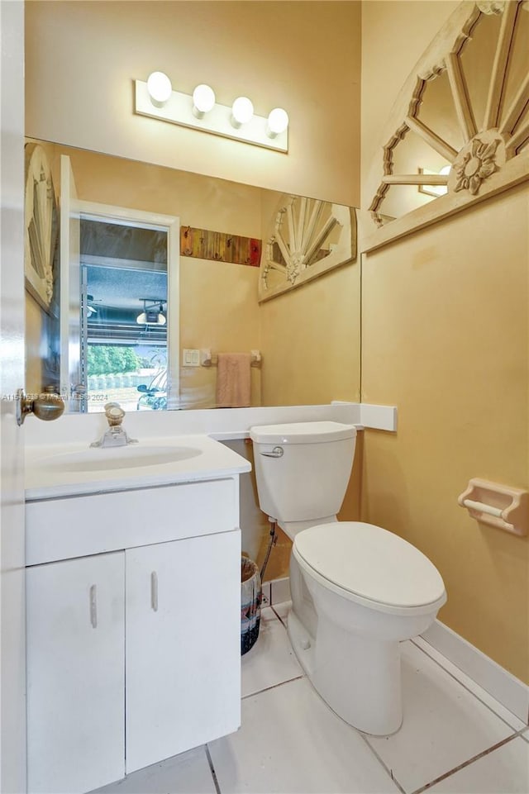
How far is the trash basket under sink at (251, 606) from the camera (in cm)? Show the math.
Edges: (245, 555), (243, 655)
True size ≈ 36.4 cm
Apparent size = √((245 - 243)² + (655 - 555)²) = 100 px
Focal length ≈ 360 px
Distance = focal length · true size / apparent size = 360 · 36.4 / 100 = 131.0 cm
